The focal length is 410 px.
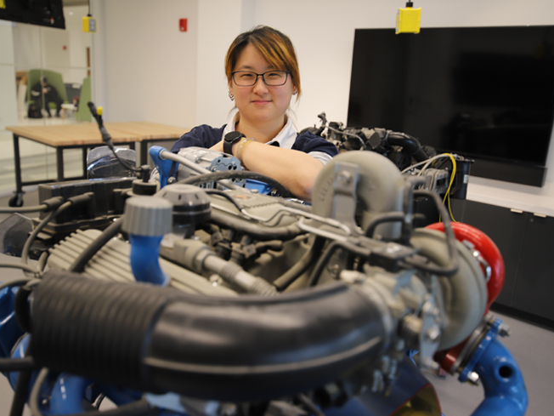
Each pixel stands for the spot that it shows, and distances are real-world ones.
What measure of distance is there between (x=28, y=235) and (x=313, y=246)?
0.52 metres

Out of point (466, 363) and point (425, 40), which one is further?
point (425, 40)

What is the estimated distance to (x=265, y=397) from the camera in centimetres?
32

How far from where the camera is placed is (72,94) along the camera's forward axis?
4438mm

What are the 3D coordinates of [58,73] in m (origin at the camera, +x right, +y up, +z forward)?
(-2.28, 1.40, 4.22)

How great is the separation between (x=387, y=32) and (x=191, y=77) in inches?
83.2

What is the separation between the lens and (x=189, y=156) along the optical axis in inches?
32.3

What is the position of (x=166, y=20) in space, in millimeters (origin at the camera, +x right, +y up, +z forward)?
(-1148, 1935, 4198)

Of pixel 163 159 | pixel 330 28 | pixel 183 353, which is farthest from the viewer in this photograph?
pixel 330 28

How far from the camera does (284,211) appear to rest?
1.90 feet

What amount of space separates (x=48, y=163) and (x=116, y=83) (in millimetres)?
1241

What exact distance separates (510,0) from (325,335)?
9.38 ft

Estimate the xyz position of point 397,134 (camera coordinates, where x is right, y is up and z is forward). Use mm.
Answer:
(402, 245, 1364)

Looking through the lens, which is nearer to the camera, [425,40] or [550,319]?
[550,319]

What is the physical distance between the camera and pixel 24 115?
398cm

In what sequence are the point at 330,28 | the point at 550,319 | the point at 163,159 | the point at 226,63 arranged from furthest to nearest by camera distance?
the point at 330,28 → the point at 550,319 → the point at 226,63 → the point at 163,159

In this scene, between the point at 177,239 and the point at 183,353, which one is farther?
the point at 177,239

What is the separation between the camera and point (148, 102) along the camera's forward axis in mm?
4640

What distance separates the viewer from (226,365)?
1.01 ft

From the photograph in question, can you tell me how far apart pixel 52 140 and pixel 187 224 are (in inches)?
116

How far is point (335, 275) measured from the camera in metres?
0.49

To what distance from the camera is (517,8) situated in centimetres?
244

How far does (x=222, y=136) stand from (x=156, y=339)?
1.20 meters
